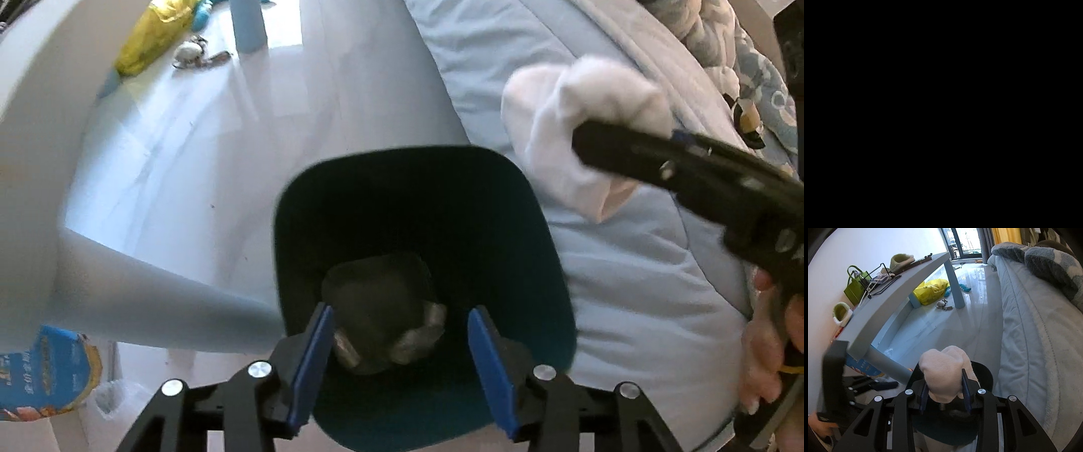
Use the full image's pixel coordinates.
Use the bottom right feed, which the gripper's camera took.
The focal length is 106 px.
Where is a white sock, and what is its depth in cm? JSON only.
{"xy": [943, 372], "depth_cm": 9.1}
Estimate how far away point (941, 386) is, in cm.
8.7
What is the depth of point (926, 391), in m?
0.09
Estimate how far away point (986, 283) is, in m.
0.94
